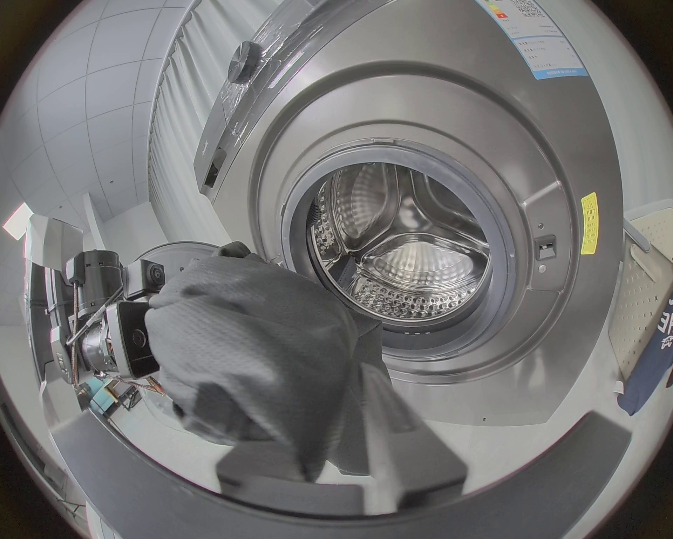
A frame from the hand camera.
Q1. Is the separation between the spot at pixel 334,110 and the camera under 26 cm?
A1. yes

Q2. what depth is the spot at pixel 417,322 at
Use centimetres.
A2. The camera is 32.1 cm from the spot at pixel 417,322.

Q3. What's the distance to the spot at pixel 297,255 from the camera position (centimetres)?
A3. 31.3 cm.

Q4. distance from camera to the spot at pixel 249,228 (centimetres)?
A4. Approximately 31.8 cm.

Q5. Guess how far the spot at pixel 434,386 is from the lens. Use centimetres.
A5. About 27.7 cm.

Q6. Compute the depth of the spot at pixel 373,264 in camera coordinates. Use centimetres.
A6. 60.0 cm or so.

